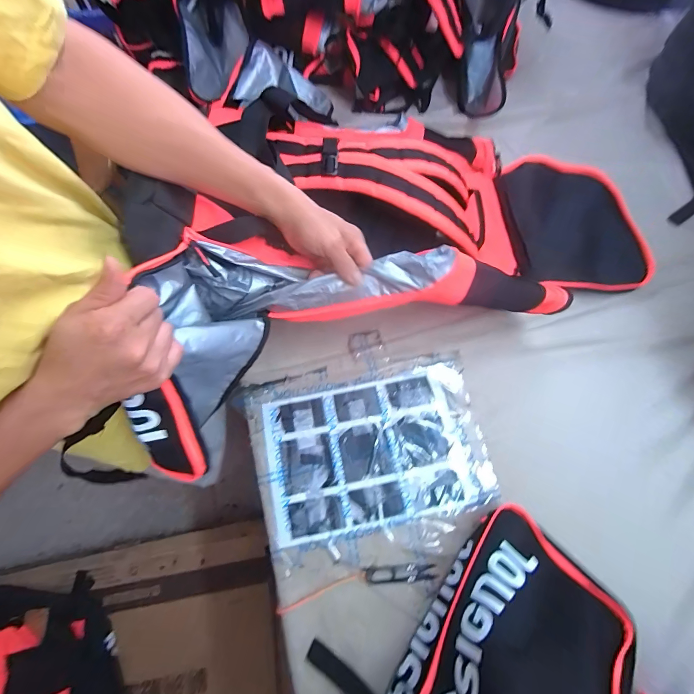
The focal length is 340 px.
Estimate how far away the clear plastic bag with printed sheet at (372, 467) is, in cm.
53.4
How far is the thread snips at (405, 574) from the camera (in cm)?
47.8
